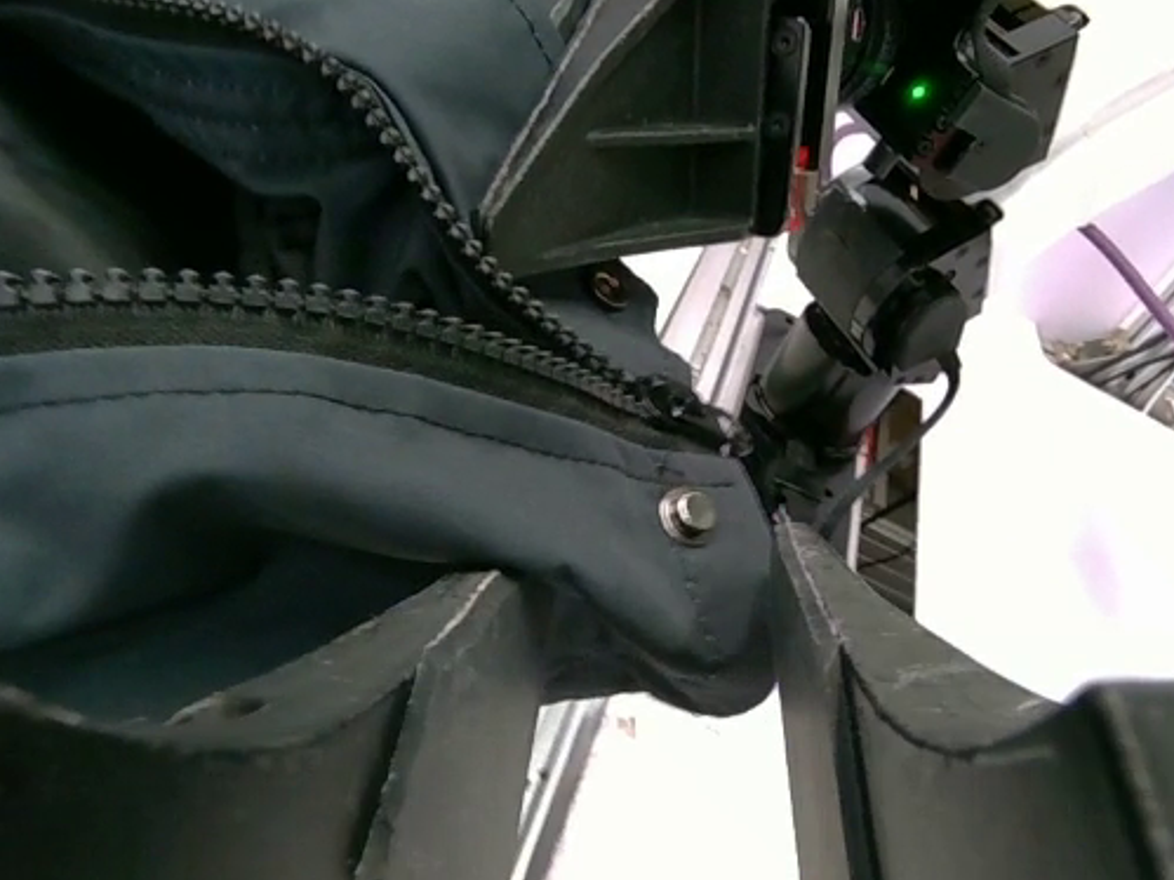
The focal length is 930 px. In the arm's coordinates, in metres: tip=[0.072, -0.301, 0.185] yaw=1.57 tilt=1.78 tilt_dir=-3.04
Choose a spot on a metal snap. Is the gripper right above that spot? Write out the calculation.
Metal snap: at (692, 516)
Spot straight below the gripper: (660, 541)
Gap right in the picture ≈ 0.003 m
Gap up in the picture ≈ 0.001 m
Picture right, in the arm's axes = (cos(yaw), sin(yaw)) = (cos(1.57), sin(1.57)) = (0.001, 1.000)
Picture up, in the arm's axes = (-sin(yaw), cos(yaw)) = (-1.000, 0.001)
Move = gap right × picture right + gap up × picture up = 0.003 × (0.001, 1.000) + 0.001 × (-1.000, 0.001) = (-0.001, 0.003) m
New position = tip + move = (0.072, -0.301) + (-0.001, 0.003) = (0.071, -0.298) m
Length of the move = √((-0.001)² + 0.003²) = 0.003 m
Lined up (within 0.02 m)? 0.003 < 0.02, so yes
